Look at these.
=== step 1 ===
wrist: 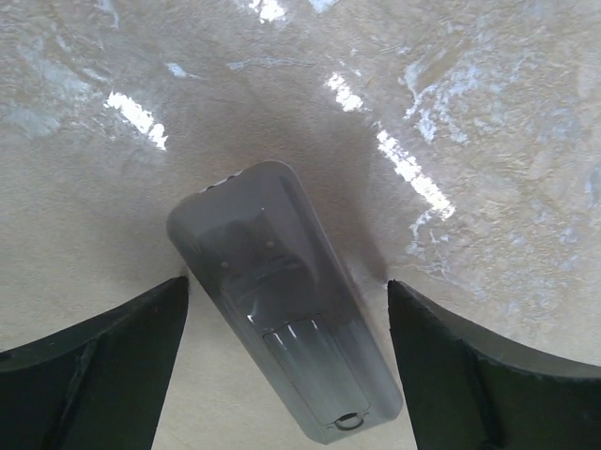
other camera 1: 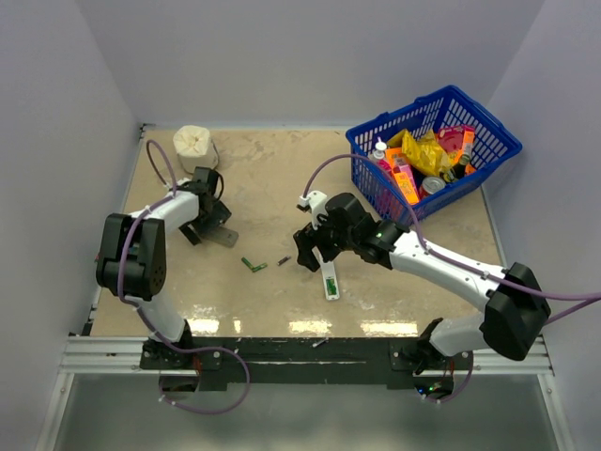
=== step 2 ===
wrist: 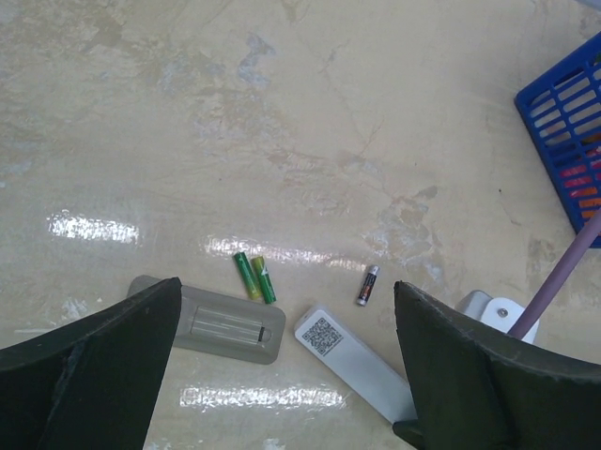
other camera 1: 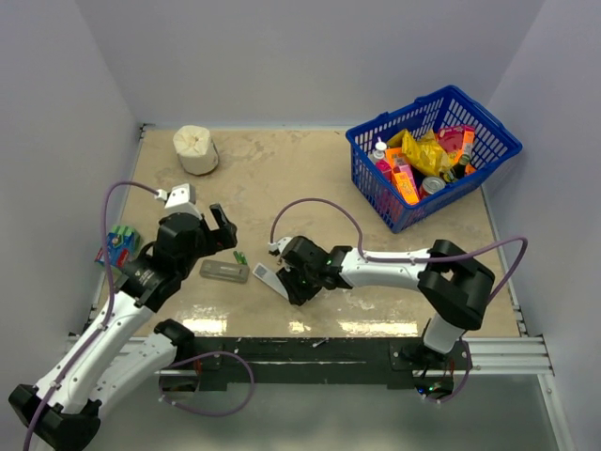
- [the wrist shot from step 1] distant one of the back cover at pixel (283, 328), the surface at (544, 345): the surface at (544, 345)
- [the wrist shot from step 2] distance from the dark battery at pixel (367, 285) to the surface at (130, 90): 28.8 centimeters
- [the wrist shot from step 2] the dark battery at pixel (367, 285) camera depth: 36.4 centimeters
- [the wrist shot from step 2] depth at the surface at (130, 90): 32.8 centimeters
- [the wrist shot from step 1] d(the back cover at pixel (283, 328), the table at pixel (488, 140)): 10.3 centimeters
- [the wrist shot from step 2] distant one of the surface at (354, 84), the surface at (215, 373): the surface at (354, 84)
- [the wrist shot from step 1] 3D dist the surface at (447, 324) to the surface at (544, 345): 11.7 centimeters
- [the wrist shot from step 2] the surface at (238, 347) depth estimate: 30.0 centimeters
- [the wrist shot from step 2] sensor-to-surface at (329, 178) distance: 37.9 centimeters
